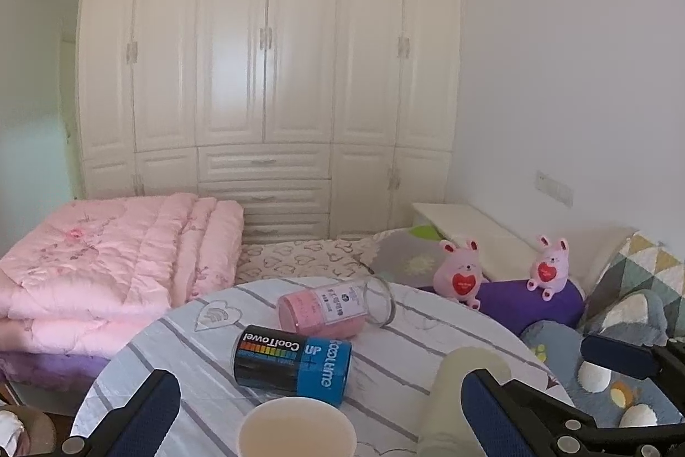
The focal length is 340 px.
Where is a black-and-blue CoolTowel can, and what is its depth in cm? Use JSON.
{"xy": [271, 360], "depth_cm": 30.6}
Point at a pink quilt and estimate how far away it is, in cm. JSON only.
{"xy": [103, 268], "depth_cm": 85.4}
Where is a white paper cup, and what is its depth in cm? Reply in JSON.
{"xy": [296, 445], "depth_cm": 18.9}
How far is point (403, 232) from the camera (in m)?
1.422
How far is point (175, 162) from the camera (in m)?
1.788
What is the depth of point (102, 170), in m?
1.721
